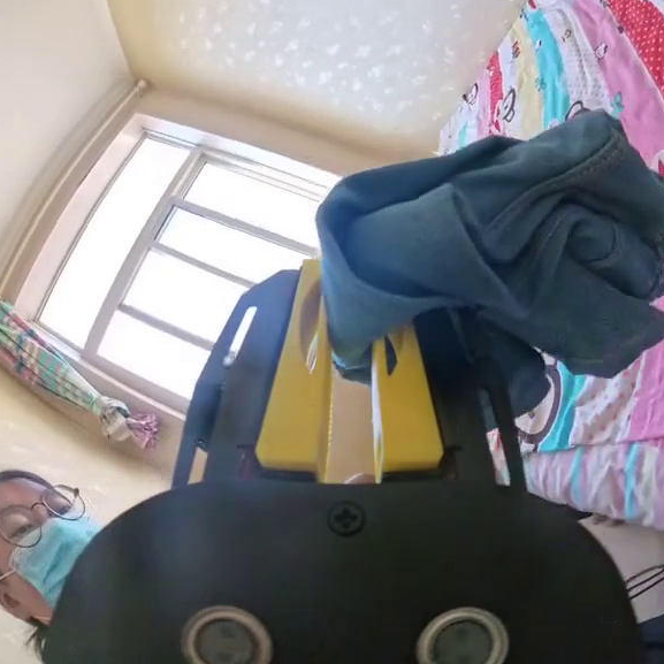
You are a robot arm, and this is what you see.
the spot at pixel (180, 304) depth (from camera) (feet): 7
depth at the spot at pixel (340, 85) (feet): 5
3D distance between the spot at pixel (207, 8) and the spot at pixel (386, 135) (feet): 5
